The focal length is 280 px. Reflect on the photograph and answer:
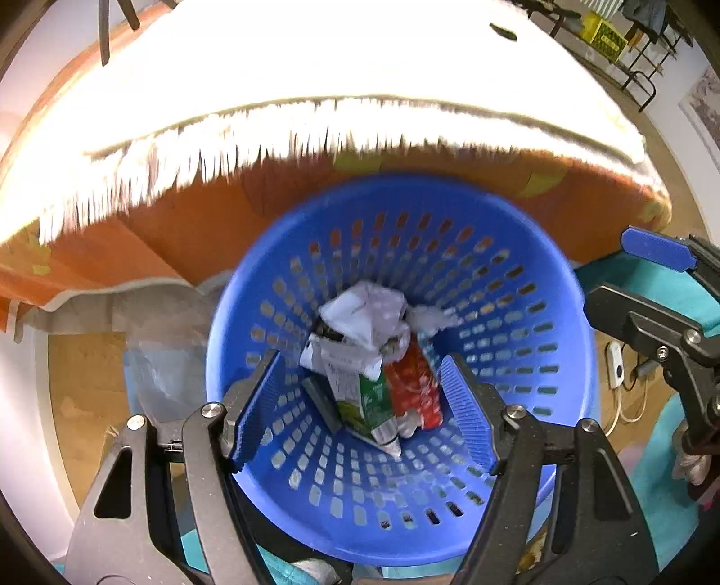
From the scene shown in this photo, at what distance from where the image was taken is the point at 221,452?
59mm

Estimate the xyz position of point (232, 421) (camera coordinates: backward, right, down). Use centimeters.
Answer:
(-6.9, -3.8, 4.0)

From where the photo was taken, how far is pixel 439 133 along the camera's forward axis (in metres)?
0.12

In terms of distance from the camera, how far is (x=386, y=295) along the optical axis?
31.8 cm

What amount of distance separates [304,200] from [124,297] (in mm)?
423

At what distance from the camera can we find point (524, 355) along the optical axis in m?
0.23

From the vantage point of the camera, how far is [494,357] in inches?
10.80

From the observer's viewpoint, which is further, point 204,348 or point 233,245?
point 204,348

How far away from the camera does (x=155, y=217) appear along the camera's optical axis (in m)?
0.14

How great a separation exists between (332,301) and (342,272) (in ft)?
0.13

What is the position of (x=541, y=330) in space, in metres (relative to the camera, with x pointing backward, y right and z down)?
(-0.204, 0.158, 0.040)

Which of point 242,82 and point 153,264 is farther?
point 153,264

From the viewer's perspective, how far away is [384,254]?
0.26m

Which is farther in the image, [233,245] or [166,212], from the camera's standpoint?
[233,245]

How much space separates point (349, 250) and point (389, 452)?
0.811ft

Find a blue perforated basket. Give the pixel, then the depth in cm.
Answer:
(518, 252), 19.6 cm

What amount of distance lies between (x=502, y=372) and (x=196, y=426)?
0.28 metres

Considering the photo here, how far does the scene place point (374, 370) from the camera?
272 millimetres
